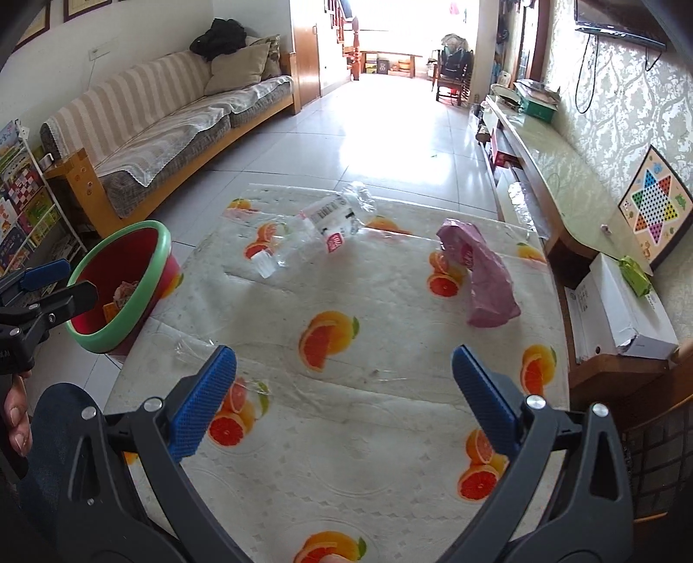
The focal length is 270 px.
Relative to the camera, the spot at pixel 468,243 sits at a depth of 28.9 cm.
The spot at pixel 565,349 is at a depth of 23.5 cm.
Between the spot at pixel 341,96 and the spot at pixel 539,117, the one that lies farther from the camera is the spot at pixel 341,96.
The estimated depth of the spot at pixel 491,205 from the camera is 115.3 cm.
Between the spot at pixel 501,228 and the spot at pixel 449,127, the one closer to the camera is the spot at pixel 501,228.
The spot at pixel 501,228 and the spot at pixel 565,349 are 22.0 cm apart.
